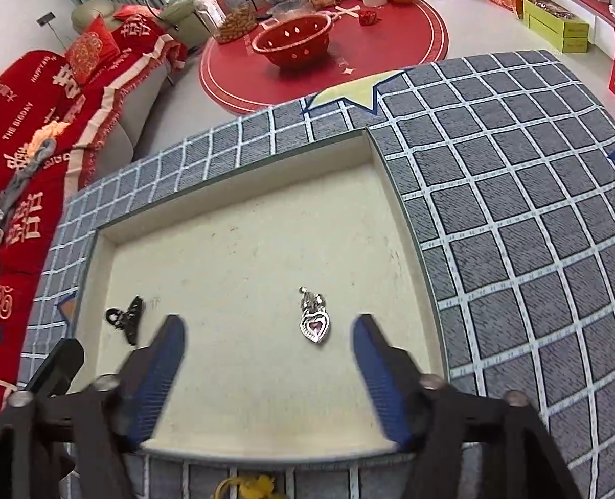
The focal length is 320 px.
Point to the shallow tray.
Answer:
(399, 194)

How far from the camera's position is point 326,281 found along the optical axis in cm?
21.1

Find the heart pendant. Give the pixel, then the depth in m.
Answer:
[315, 320], 0.197 m

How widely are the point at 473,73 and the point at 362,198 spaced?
0.207 meters

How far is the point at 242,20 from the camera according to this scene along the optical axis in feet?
2.553

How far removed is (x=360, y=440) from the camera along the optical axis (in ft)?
0.509

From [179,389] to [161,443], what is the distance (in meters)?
0.046

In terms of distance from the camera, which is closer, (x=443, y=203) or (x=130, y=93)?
(x=443, y=203)

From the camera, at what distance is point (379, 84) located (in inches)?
11.75

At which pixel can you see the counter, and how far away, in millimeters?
[532,224], 181 millimeters

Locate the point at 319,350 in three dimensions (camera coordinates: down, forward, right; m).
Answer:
(0.063, 0.189, 0.009)

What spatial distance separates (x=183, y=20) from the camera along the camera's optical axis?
165.8 cm

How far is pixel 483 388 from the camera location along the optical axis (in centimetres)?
14.8

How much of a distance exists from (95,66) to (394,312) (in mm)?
2142

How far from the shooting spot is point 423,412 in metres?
0.071

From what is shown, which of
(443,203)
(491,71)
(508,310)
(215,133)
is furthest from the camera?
(215,133)

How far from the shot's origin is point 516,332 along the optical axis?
155 mm

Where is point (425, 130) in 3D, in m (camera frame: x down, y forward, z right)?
(-0.103, 0.250, 0.106)

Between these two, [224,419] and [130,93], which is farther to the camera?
[130,93]

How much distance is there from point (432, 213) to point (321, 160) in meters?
0.095
